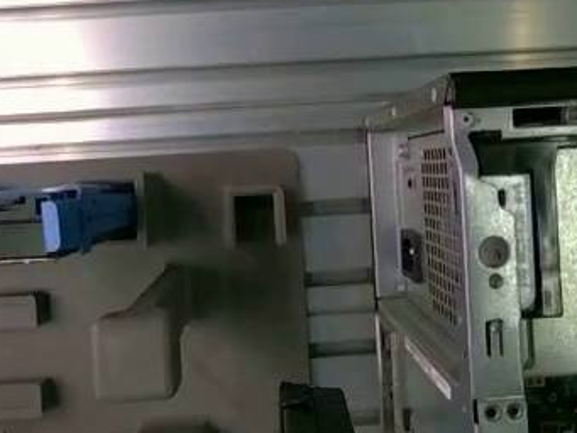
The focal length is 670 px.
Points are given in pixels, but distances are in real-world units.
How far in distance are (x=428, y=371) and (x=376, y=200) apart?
12.6 centimetres

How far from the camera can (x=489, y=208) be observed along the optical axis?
8.25 inches

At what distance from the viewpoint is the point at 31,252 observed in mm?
220

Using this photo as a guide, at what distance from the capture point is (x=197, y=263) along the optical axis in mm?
373

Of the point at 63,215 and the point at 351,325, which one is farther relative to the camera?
the point at 351,325

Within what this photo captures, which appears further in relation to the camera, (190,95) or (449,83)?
(190,95)

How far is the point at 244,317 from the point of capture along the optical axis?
377 millimetres

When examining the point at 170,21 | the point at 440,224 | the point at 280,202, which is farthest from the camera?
the point at 170,21

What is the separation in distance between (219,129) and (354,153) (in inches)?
3.06

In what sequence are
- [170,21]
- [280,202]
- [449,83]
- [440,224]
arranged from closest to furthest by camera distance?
[449,83]
[440,224]
[280,202]
[170,21]

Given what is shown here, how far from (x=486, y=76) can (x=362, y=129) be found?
171 mm

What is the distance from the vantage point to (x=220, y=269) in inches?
14.73

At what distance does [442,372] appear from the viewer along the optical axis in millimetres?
247

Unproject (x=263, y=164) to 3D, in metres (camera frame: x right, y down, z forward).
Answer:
(-0.014, -0.029, 0.373)

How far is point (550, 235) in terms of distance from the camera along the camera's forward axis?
0.214 meters

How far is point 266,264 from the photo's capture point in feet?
1.233

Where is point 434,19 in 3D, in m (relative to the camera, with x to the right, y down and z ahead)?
(0.083, -0.113, 0.377)

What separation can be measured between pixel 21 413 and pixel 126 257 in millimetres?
97

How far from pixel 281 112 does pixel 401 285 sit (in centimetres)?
11.5

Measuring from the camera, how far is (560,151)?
0.727 ft

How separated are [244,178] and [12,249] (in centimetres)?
16.9

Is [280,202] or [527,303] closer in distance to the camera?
[527,303]

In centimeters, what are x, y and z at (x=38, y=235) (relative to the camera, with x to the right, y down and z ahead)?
(-8.2, 0.6, 22.0)
